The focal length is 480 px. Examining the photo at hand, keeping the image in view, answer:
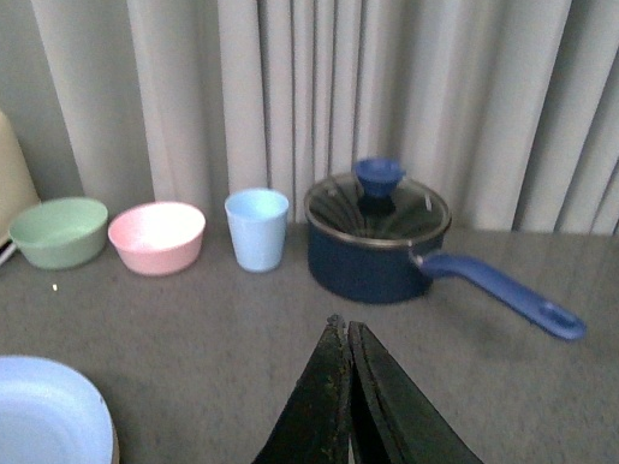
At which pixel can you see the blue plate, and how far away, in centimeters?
[7, 433], 37.3 centimeters

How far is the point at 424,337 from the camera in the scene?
50.3 cm

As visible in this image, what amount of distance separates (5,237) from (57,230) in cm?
6.3

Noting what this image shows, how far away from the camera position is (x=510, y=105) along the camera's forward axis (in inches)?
23.22

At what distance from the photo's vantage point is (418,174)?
654 mm

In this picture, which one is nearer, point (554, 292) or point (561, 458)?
point (561, 458)

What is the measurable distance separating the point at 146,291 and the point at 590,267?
1.829 feet

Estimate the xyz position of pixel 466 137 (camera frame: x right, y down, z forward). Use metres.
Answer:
(0.212, -0.128, 0.652)

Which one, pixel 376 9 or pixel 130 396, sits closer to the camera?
pixel 130 396

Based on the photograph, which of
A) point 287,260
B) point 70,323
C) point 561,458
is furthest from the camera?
point 287,260

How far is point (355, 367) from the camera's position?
0.083 m

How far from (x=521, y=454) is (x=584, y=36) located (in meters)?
0.451

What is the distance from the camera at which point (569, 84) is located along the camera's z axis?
0.573 meters

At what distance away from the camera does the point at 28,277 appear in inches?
22.41

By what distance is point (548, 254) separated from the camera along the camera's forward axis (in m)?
0.646

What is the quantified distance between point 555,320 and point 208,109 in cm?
47.5

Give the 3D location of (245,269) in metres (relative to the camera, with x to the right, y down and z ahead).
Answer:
(-0.079, 0.047, 0.594)

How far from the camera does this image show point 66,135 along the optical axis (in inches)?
26.05
